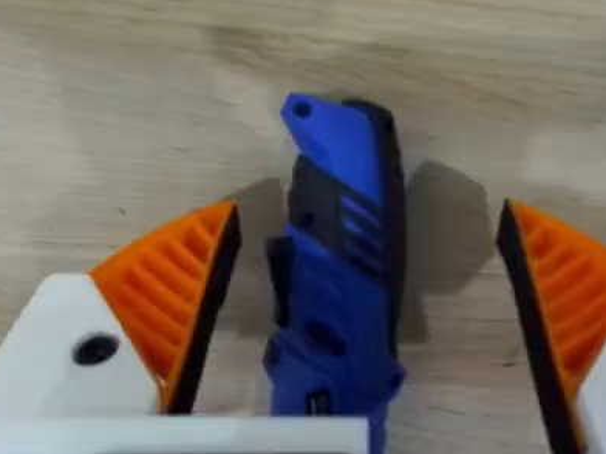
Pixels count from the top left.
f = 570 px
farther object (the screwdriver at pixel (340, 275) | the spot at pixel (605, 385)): the screwdriver at pixel (340, 275)
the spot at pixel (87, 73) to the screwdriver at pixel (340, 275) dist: 5.5 inches
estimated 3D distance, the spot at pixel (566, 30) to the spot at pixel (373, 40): 3.4 inches
